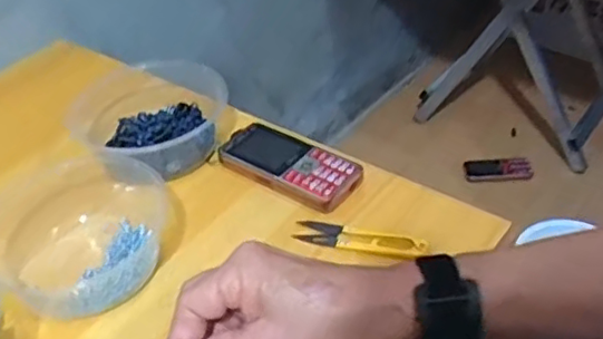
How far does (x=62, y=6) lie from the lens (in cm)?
83.6

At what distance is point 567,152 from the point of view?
133.1 centimetres

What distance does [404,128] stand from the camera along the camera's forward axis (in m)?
1.504

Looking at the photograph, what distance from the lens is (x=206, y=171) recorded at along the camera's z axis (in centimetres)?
63.0

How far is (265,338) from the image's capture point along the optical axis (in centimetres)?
38.5

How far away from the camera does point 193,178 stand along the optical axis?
621mm

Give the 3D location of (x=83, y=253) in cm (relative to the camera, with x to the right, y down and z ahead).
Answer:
(-18.2, 7.0, 56.7)

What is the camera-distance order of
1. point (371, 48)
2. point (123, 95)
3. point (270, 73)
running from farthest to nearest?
1. point (371, 48)
2. point (270, 73)
3. point (123, 95)

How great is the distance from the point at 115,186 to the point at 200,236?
84 millimetres

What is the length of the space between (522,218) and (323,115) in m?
0.447

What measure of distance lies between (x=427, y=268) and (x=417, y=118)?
3.809ft

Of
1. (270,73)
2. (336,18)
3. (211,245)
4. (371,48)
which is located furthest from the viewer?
(371,48)

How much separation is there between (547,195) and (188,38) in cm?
76.1

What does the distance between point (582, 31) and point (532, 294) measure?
1.306m

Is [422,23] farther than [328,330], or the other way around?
[422,23]

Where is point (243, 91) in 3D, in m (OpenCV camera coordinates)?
(-0.101, -0.135, 1.186)

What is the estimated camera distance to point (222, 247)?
54.8 centimetres

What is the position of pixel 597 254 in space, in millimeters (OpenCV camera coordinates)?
(164, 47, 374)

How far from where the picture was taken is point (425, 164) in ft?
4.810

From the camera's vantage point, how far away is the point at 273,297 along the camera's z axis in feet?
1.268

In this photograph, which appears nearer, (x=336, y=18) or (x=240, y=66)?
(x=240, y=66)

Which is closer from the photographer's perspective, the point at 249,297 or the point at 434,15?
the point at 249,297

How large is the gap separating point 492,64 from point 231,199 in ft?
3.952
